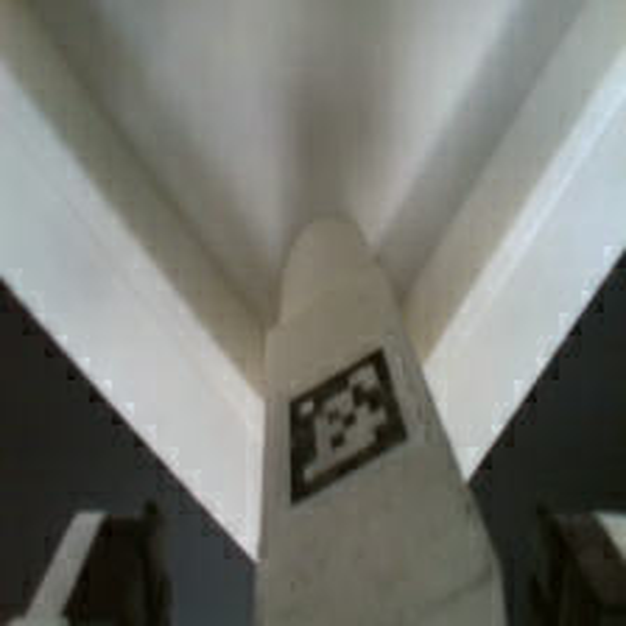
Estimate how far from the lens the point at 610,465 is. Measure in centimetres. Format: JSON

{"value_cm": 17.2}

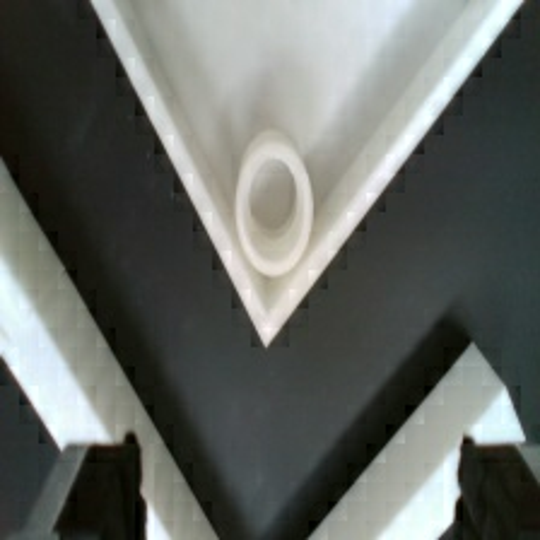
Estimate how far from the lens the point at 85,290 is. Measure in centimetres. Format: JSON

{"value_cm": 18.7}

